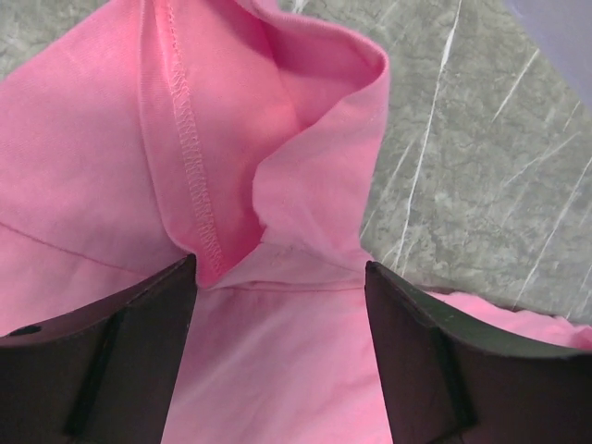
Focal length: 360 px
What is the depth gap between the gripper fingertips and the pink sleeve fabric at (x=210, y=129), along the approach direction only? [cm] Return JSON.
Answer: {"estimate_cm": 4.3}
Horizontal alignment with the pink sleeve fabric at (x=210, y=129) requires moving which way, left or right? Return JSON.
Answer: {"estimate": "left"}
